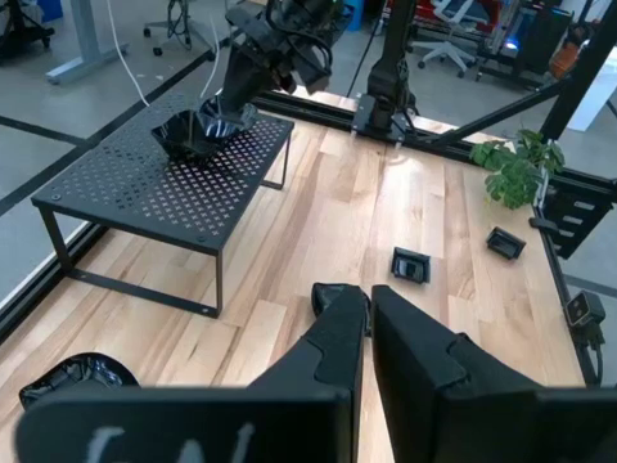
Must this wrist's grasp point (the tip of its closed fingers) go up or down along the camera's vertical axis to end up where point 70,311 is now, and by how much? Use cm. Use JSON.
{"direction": "down", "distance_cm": 7.8}

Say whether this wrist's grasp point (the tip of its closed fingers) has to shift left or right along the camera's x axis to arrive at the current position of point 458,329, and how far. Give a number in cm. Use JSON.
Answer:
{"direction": "right", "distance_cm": 20.0}

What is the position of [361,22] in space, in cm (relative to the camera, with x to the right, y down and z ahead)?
(54.4, -211.0, 417.9)

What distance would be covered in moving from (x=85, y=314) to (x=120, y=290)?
0.050m

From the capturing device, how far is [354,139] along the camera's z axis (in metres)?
0.940

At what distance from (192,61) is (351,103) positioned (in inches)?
93.36

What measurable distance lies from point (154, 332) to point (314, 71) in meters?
0.383

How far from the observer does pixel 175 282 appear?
0.575 metres

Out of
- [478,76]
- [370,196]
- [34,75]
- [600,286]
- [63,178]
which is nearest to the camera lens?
[63,178]

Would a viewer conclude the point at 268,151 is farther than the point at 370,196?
No

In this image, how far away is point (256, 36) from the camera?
496 mm

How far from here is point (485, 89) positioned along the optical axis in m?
3.553

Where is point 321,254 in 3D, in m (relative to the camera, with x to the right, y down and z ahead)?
(0.022, 0.036, 0.659)

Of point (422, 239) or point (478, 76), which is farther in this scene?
point (478, 76)

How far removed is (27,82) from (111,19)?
73.9 centimetres

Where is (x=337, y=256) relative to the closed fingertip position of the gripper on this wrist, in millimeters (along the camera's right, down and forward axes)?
(31, 20, 551)

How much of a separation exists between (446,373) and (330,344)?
20mm

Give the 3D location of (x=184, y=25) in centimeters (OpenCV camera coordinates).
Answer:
(-90.2, -150.9, 309.0)

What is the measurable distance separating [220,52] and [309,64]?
281.4 centimetres

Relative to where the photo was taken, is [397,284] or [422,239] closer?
[397,284]

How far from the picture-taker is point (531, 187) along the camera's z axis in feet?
2.600

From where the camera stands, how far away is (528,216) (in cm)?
82.7

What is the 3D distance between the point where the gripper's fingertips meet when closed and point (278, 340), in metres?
0.442

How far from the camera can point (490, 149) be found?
83.0 cm

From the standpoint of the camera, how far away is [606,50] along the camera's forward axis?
0.740 meters

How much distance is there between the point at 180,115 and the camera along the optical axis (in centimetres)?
55.9

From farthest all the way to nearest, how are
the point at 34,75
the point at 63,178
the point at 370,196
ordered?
the point at 34,75 → the point at 370,196 → the point at 63,178
